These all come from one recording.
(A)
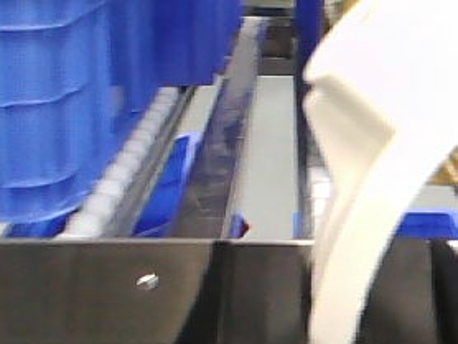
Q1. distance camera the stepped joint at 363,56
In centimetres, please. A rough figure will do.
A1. About 10 cm

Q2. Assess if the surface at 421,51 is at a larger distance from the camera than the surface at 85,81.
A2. No

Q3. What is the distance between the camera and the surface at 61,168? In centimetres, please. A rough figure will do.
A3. About 57 cm

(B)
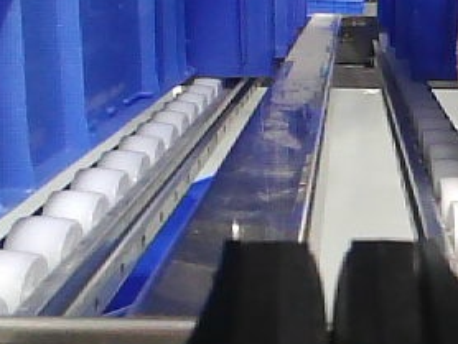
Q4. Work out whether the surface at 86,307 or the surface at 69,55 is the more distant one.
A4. The surface at 69,55

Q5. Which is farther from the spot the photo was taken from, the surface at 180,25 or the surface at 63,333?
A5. The surface at 180,25

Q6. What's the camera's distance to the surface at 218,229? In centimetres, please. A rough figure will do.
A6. About 32 cm

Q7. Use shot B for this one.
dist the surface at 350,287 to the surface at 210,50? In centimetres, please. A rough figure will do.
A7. About 56 cm

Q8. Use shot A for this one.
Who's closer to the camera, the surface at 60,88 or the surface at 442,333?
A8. The surface at 442,333

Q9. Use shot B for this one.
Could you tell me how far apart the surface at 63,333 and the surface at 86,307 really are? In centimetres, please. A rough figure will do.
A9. About 10 cm

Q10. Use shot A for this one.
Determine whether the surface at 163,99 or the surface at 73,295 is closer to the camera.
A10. The surface at 73,295

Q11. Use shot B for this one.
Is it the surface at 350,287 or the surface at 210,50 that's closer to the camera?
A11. The surface at 350,287

